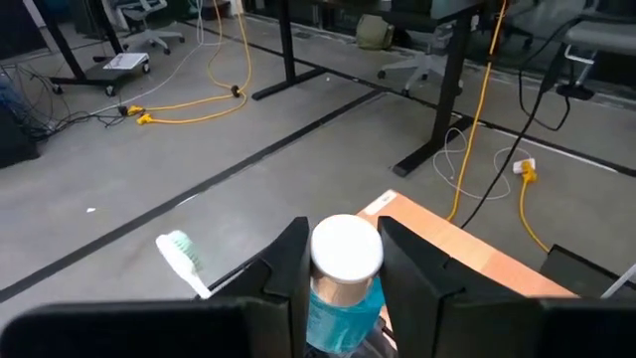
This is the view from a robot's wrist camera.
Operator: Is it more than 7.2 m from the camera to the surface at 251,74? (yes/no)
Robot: no
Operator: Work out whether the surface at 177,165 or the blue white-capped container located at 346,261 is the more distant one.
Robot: surface at 177,165
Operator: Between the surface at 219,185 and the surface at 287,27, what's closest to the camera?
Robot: surface at 219,185
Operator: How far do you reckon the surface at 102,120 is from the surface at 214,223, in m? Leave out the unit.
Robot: 1.53
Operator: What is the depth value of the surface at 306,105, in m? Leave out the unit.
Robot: 2.37
